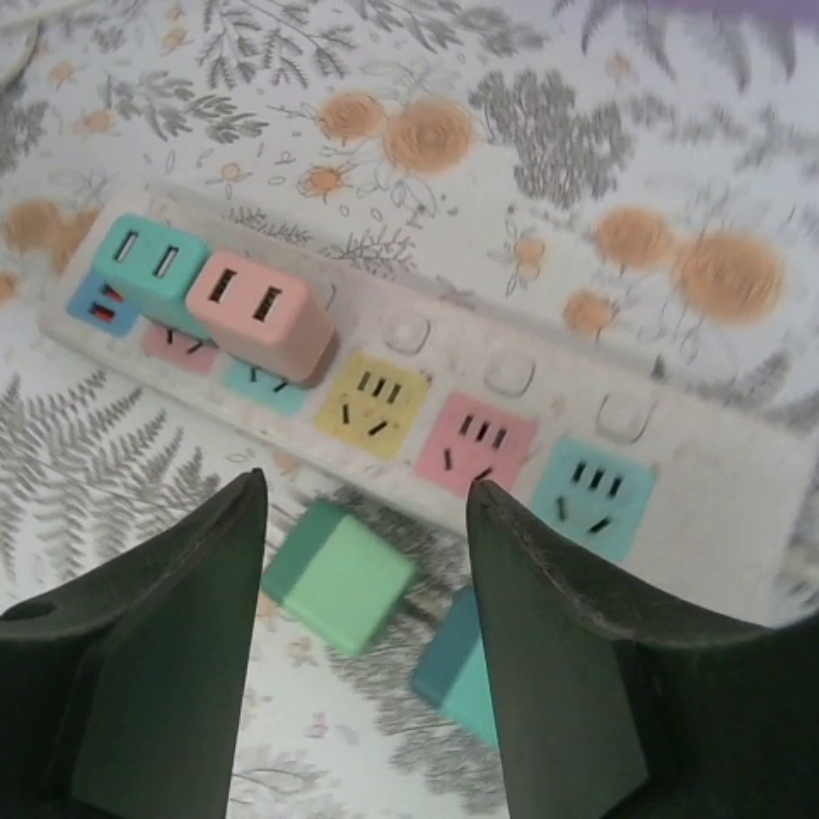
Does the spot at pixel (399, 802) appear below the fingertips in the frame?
Yes
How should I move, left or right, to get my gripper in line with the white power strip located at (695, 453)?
Right
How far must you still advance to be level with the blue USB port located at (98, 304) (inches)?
5.4 in
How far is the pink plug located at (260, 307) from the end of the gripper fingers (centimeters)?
9.4 cm
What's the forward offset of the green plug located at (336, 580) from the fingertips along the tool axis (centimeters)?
2.4 cm
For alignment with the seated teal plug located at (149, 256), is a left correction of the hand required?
Yes
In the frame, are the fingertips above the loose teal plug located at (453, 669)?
Yes
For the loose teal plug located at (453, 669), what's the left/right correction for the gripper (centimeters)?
Right: 2.8 cm
